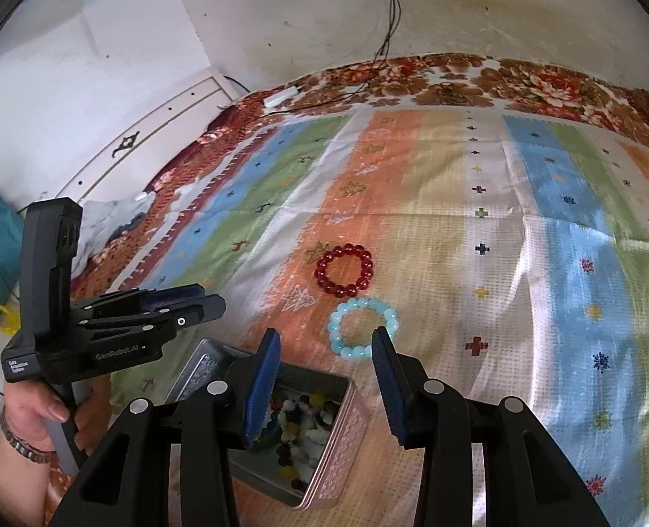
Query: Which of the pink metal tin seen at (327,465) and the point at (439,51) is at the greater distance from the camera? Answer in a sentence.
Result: Of the pink metal tin seen at (327,465) and the point at (439,51), the one sitting further away is the point at (439,51).
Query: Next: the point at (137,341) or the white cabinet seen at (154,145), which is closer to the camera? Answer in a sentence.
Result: Between the point at (137,341) and the white cabinet seen at (154,145), the one that comes first in depth is the point at (137,341).
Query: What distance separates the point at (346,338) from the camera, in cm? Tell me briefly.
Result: The point at (346,338) sits 25.6 cm from the camera.
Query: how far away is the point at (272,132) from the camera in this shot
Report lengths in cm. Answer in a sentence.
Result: The distance from the camera to the point at (272,132) is 74.5 cm.
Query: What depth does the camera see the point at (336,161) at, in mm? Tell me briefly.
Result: The point at (336,161) is at a depth of 497 mm.
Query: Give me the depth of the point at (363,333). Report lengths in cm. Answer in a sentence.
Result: The z-distance from the camera to the point at (363,333) is 25.4 cm.
